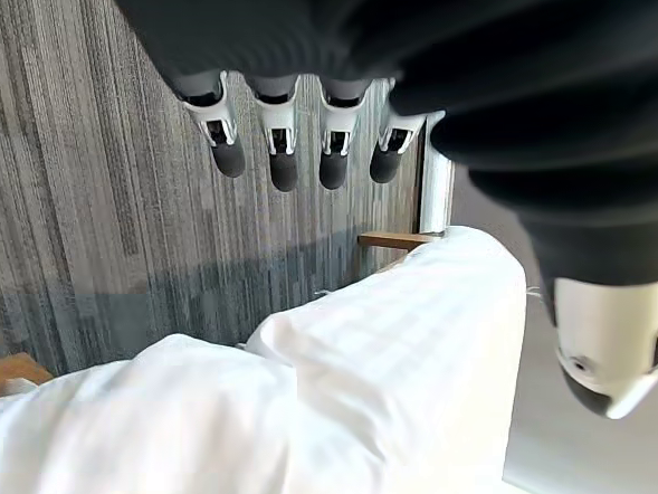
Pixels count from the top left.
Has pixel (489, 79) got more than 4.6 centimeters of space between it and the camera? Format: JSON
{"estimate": true}

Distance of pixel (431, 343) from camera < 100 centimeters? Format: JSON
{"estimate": true}

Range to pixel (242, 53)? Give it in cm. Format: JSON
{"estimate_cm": 7.4}

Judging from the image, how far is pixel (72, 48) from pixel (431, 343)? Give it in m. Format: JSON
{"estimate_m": 0.735}

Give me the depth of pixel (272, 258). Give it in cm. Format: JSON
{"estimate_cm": 103.5}

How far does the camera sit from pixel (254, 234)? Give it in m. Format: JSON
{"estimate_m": 0.966}

